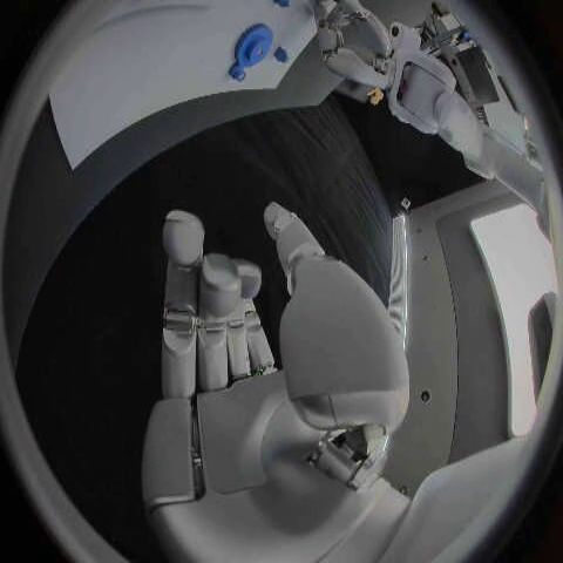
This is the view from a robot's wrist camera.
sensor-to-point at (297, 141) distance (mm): 1019
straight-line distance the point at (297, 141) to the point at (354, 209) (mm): 745
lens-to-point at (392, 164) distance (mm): 1809
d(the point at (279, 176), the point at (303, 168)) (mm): 254
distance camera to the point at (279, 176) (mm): 876
